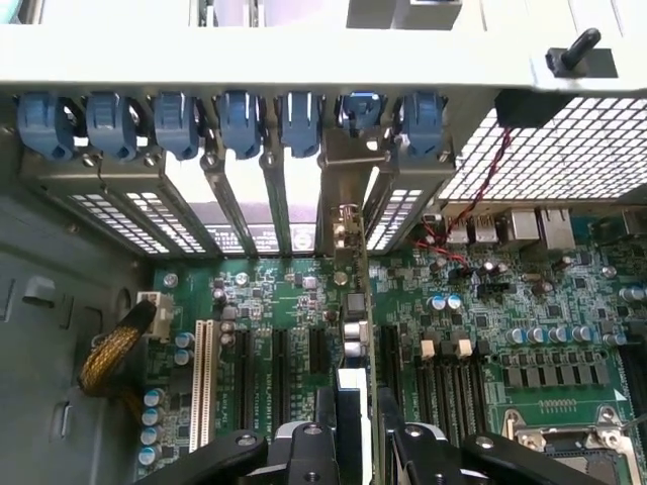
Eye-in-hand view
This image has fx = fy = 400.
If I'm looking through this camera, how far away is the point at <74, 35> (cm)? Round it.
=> 10
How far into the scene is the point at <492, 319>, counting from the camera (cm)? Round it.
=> 24
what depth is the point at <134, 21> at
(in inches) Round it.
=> 13
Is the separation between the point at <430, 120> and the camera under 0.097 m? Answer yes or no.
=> no
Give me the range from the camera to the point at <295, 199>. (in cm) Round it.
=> 16
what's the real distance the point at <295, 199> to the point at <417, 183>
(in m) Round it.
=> 0.05
